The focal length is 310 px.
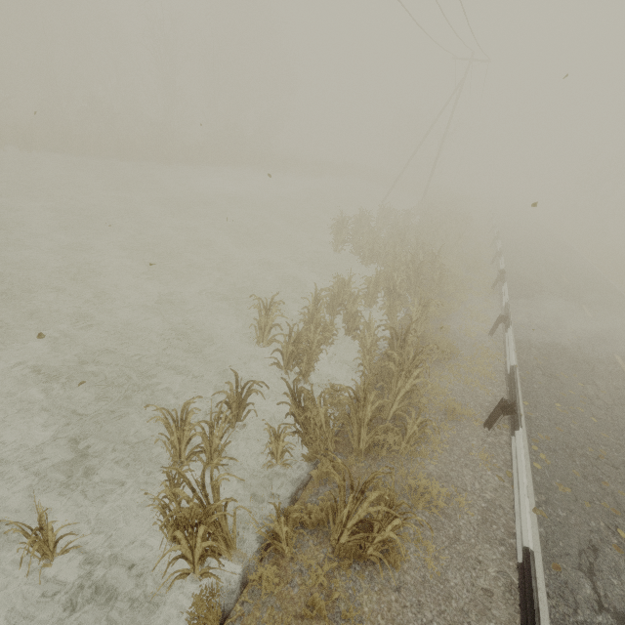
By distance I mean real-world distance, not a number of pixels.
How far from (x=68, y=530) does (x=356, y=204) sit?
1162 inches

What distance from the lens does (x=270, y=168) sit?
3381 centimetres

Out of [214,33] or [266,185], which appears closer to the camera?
[266,185]

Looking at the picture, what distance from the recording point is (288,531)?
441 centimetres

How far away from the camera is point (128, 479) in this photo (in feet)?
18.0

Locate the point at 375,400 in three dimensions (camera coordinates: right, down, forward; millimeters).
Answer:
(1387, 1945, 6879)

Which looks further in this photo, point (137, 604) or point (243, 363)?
point (243, 363)

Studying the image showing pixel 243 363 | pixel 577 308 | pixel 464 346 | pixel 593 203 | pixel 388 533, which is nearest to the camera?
pixel 388 533

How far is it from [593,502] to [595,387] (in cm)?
480

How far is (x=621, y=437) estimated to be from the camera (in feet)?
25.1

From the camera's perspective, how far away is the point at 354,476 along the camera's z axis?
577 cm

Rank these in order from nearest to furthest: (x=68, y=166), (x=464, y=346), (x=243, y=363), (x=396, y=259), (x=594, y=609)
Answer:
1. (x=594, y=609)
2. (x=243, y=363)
3. (x=464, y=346)
4. (x=396, y=259)
5. (x=68, y=166)

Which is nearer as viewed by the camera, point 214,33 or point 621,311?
point 621,311

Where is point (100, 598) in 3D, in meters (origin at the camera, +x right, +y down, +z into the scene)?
(-2.82, 3.79, 4.15)

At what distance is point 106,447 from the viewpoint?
5.86 meters

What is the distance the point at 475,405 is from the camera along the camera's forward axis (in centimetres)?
804

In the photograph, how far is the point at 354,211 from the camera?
27062 millimetres

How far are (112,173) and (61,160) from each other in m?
3.77

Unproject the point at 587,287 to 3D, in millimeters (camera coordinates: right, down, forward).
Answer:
(16178, -1466, 18391)

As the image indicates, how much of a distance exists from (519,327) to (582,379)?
114 inches

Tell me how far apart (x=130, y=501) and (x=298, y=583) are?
302 centimetres

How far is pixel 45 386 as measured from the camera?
6.71 metres
